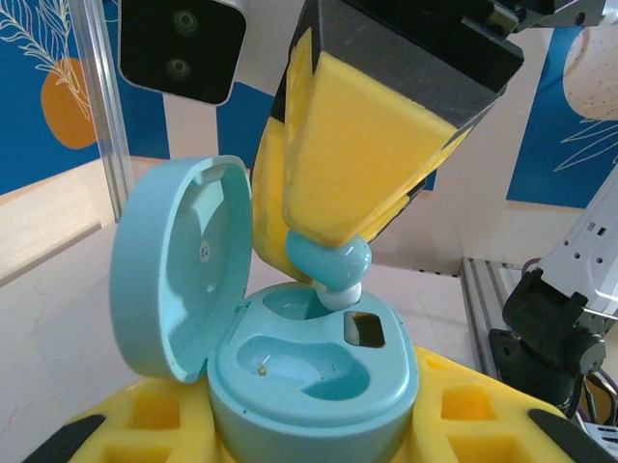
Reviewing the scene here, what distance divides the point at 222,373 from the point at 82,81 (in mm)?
829

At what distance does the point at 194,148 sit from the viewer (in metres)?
0.763

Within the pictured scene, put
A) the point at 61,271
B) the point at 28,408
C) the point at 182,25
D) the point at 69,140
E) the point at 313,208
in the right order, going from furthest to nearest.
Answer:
the point at 69,140
the point at 61,271
the point at 28,408
the point at 182,25
the point at 313,208

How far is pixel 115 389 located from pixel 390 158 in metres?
0.463

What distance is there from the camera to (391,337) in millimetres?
78

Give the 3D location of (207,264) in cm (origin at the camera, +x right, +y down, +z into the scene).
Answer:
(-2.5, 0.9, 9.3)

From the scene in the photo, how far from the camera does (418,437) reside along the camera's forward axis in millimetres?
57

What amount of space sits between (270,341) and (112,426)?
30 millimetres

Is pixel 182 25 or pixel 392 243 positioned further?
pixel 392 243

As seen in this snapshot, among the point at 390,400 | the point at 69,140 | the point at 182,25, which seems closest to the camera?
the point at 390,400

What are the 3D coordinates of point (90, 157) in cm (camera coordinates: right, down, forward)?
(-44.1, -14.4, 75.6)

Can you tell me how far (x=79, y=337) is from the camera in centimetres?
49.6

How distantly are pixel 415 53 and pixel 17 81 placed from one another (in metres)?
0.719

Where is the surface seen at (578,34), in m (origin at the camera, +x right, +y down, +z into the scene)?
(0.384, -0.279, 0.538)

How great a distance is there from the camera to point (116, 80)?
0.739 meters

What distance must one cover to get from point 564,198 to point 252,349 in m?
0.720

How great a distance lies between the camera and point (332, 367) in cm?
7.2

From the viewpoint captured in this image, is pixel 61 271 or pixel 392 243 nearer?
pixel 61 271

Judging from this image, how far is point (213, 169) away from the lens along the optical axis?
0.077m

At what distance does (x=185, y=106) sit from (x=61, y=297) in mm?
401

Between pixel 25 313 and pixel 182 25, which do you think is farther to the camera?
pixel 25 313

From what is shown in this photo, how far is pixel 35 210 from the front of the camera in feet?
2.136

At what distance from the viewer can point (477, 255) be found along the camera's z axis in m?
0.717
